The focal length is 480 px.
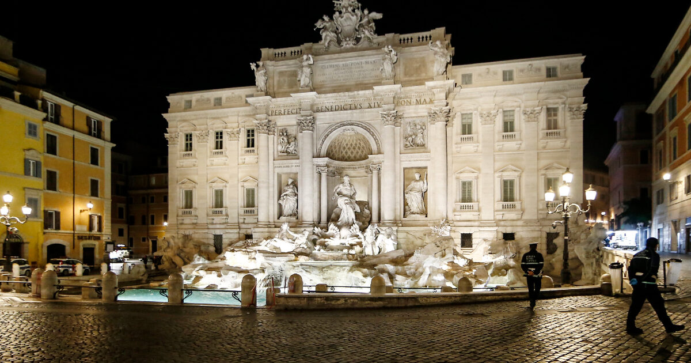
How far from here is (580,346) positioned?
8.74 m

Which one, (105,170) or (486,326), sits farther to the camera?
(105,170)

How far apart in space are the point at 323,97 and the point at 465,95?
926 centimetres

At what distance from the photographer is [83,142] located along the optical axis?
124ft

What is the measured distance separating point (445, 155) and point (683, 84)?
551 inches

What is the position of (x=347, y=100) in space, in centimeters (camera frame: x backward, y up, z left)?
(-3177, 536, -13)

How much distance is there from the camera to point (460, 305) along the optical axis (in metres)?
13.8

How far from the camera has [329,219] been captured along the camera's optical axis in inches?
1281

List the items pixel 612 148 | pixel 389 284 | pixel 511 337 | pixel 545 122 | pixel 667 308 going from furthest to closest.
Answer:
1. pixel 612 148
2. pixel 545 122
3. pixel 389 284
4. pixel 667 308
5. pixel 511 337

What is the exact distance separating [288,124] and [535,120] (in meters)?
16.2

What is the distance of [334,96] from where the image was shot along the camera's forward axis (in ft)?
104

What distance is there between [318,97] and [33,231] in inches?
840

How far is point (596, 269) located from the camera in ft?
74.0

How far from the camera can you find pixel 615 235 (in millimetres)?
29391

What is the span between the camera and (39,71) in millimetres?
37031

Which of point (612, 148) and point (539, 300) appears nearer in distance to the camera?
point (539, 300)

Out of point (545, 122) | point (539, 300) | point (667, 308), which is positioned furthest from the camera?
point (545, 122)

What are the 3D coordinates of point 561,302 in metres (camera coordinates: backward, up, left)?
(-13.45, -3.39, -6.05)

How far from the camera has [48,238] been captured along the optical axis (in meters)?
33.8

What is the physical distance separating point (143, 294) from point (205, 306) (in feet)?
36.2

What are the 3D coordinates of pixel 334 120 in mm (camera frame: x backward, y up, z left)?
(-32094, 4067, 752)

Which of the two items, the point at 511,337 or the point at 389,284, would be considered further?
the point at 389,284

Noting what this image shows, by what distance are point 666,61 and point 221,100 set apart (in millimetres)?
31200
